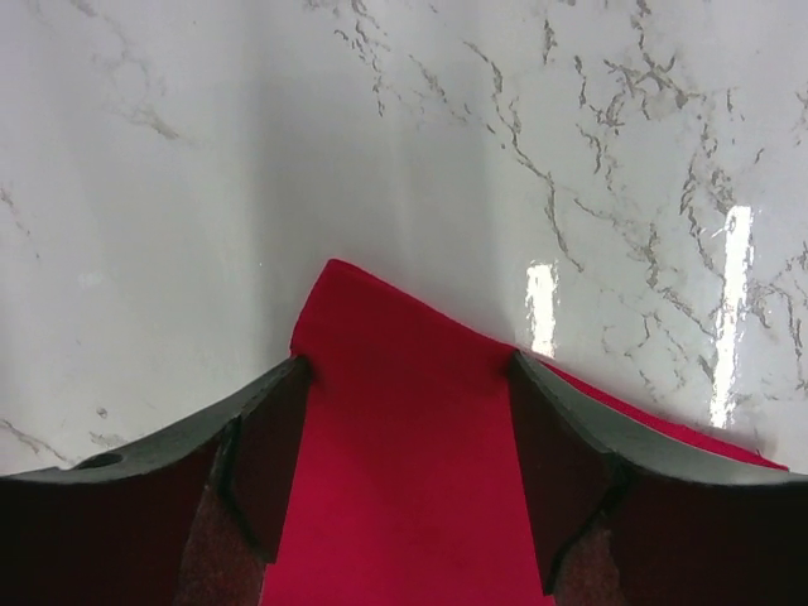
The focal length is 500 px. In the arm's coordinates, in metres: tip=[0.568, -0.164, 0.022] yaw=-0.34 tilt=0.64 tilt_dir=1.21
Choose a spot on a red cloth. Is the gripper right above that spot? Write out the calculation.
Red cloth: pixel (408, 516)
Spot straight below the gripper: (405, 366)
Offset right in the picture ≈ 0.001 m
Offset up in the picture ≈ -0.053 m
Picture right, in the arm's axes = (cos(yaw), sin(yaw)) = (cos(-0.34), sin(-0.34)) = (0.943, -0.333)
Picture up, in the arm's axes = (-sin(yaw), cos(yaw)) = (0.333, 0.943)
Move = offset right × picture right + offset up × picture up = 0.001 × (0.943, -0.333) + (-0.053) × (0.333, 0.943) = (-0.017, -0.050) m
Target = tip + move = (0.568, -0.164) + (-0.017, -0.050) = (0.551, -0.214) m
Length of the move = √((-0.017)² + (-0.050)²) = 0.053 m
Lined up (within 0.02 m)? 0.053 ≥ 0.02, so no
